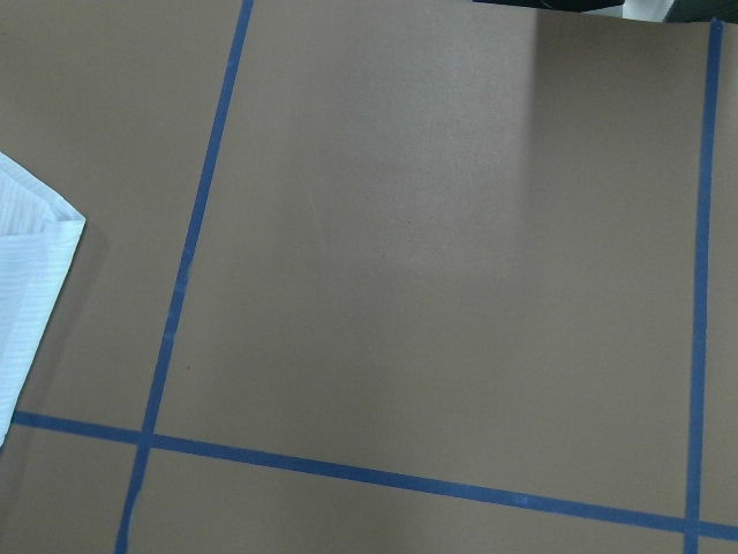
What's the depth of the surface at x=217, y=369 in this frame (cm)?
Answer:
41.0 centimeters, roughly.
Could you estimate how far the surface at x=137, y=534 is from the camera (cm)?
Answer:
38.8 centimeters from the camera.
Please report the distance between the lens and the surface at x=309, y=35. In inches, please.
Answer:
18.3 inches.
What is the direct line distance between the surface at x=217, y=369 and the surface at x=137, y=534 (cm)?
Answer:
Around 13.0 centimeters.
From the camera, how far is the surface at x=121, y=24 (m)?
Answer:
It's about 0.474 meters away.
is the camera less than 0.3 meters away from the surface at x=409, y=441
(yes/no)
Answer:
No.
